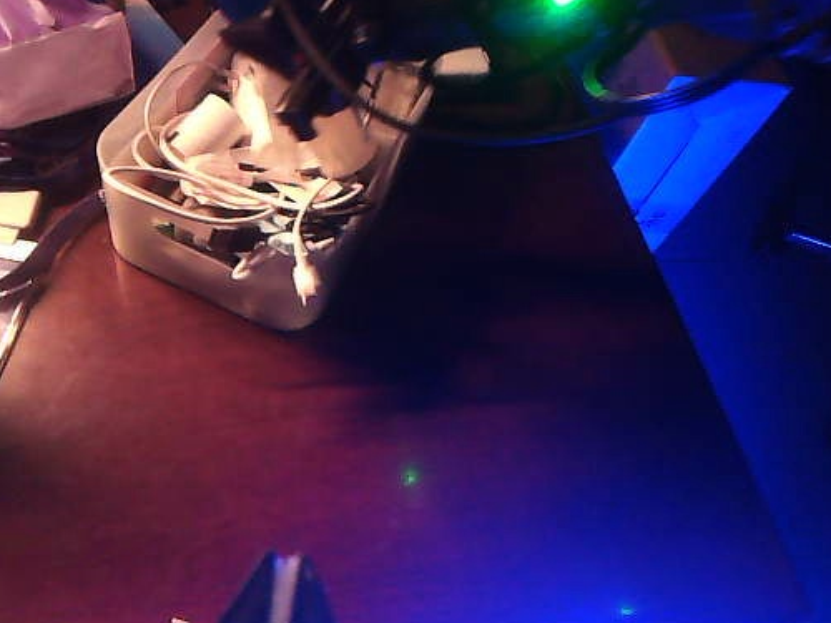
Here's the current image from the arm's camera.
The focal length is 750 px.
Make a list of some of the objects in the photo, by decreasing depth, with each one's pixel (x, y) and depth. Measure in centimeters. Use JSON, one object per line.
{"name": "white charging cable", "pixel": [152, 150], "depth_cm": 44.9}
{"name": "white plastic basket", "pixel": [142, 228], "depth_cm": 44.4}

